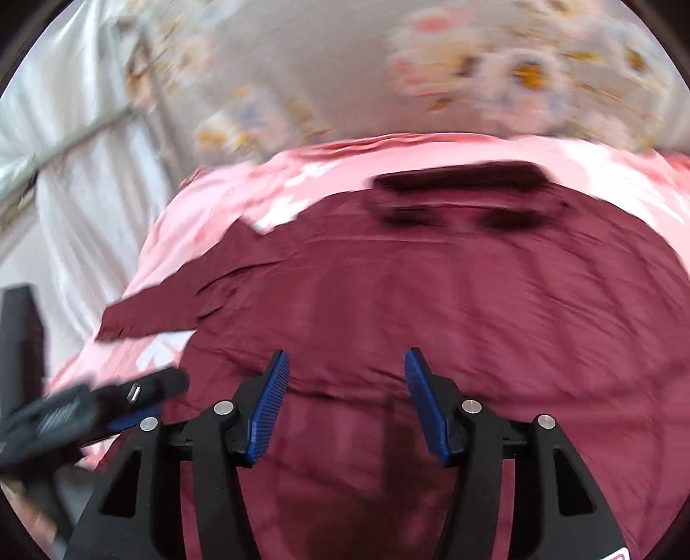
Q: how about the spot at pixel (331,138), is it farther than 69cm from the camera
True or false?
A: False.
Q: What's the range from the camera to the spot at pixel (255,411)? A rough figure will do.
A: 7cm.
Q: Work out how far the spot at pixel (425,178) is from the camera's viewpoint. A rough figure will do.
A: 30cm.
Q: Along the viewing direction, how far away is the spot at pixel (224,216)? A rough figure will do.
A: 48cm.
